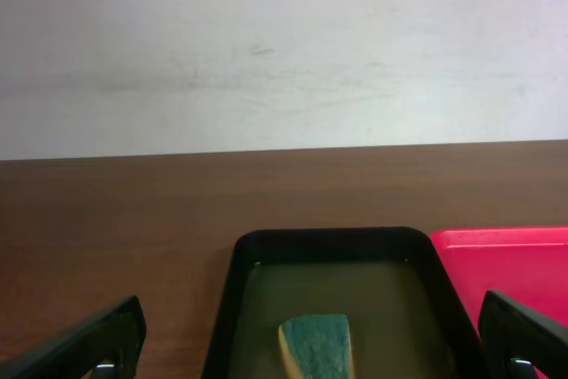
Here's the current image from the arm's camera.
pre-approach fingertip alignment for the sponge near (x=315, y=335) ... 0.1 cm right, then 13.2 cm down
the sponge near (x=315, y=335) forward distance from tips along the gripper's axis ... 10.6 cm
